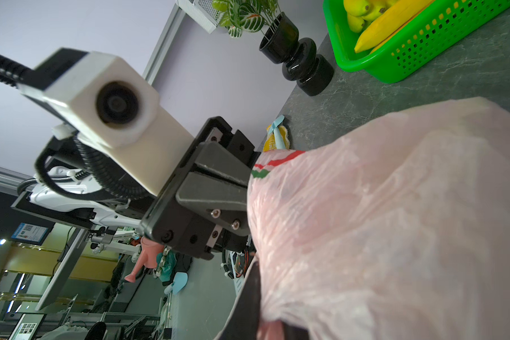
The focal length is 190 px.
Is the long yellow banana located at (396, 16) higher or lower than the gripper's aim point in the wrist camera, and by what distance?
A. up: 0.148 m
B. down: 0.148 m

A. up: 0.148 m

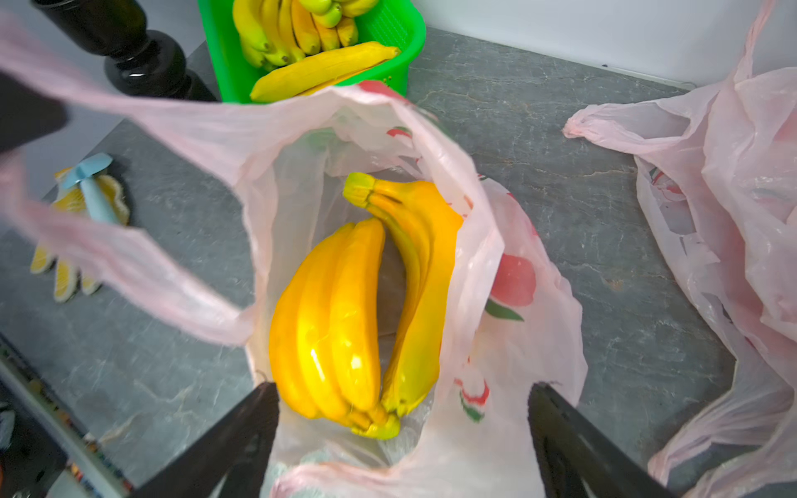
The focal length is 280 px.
Is the plastic bag located at (712, 140) higher or lower than the gripper's aim point in the wrist camera, and by what distance?
A. down: 0.047 m
B. up: 0.047 m

B. up: 0.047 m

